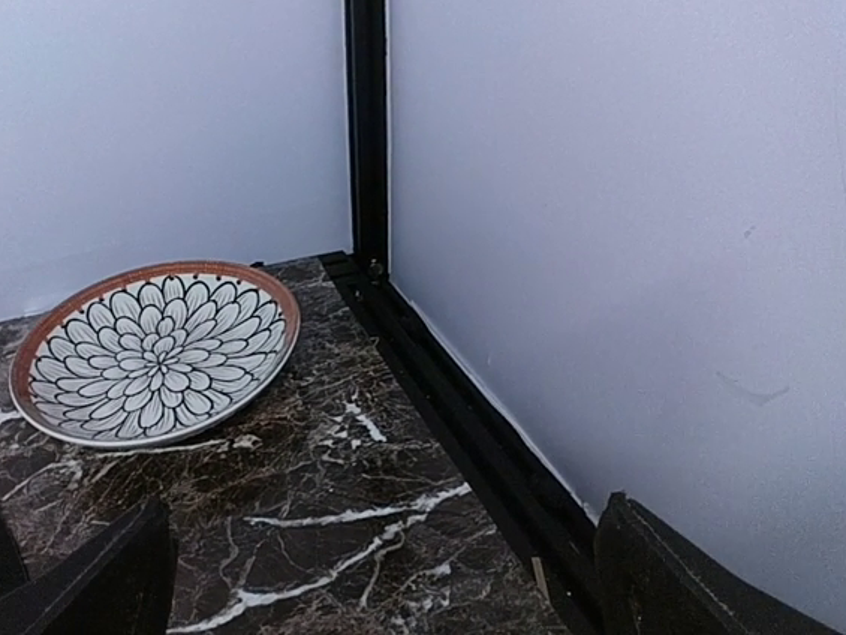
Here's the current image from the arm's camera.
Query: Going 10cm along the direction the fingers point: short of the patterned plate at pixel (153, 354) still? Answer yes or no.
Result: Yes.
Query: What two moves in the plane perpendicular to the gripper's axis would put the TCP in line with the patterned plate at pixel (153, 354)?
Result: Left: 165mm / down: 108mm.
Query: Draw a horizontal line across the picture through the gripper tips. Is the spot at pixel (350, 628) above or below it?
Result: Below.
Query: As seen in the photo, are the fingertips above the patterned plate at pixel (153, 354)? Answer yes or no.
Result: No.
